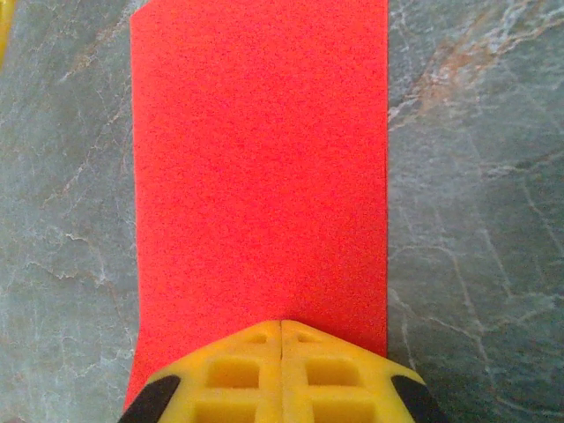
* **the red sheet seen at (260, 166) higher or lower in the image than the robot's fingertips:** higher
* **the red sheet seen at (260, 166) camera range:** 7.9 cm
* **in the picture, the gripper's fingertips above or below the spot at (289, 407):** above
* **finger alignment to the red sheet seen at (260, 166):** 0.6 cm left and 4.6 cm up
